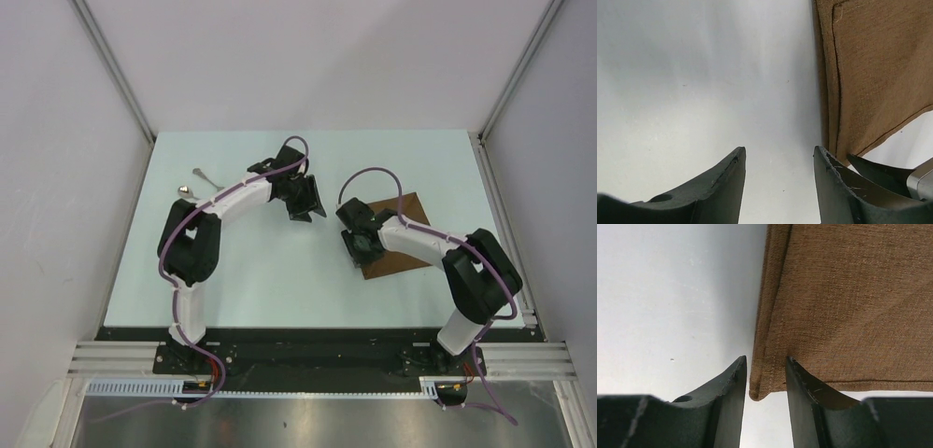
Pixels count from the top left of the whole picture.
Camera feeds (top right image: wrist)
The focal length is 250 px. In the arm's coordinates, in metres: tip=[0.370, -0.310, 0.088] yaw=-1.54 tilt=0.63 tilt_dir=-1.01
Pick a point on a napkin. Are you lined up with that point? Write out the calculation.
Napkin: pixel (886, 63)
Going straight down, the gripper lands at: (730, 101)
Offset right in the picture: about 0.188 m
Offset up in the picture: about -0.002 m
Picture right, in the arm's axes = (cos(yaw), sin(yaw)) = (cos(-1.54), sin(-1.54)) = (0.031, -1.000)
Picture up, in the arm's axes = (-sin(yaw), cos(yaw)) = (1.000, 0.031)
Move = offset right * picture right + offset up * picture up = 0.188 * (0.031, -1.000) + (-0.002) * (1.000, 0.031) = (0.004, -0.188) m
New position = tip + move = (0.370, -0.310) + (0.004, -0.188) = (0.374, -0.498) m
Length of the move = sqrt(0.004^2 + (-0.188)^2) = 0.188 m
Lined up (within 0.02 m)? 0.188 >= 0.02, so no
